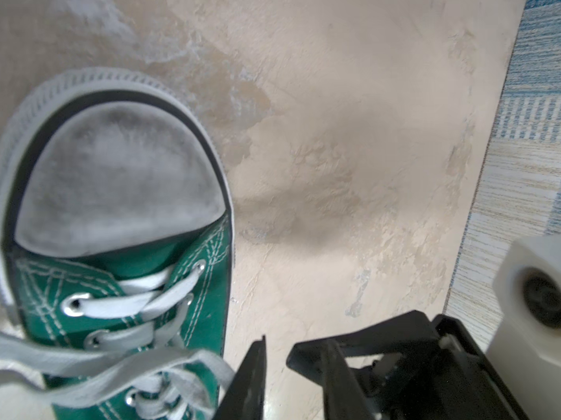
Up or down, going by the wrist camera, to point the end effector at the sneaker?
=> In the wrist camera frame, the gripper points at the sneaker by going up.
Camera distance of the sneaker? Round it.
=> The distance from the camera to the sneaker is 4in.
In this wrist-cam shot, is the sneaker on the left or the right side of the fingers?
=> With respect to the fingers, the sneaker is located on the left.
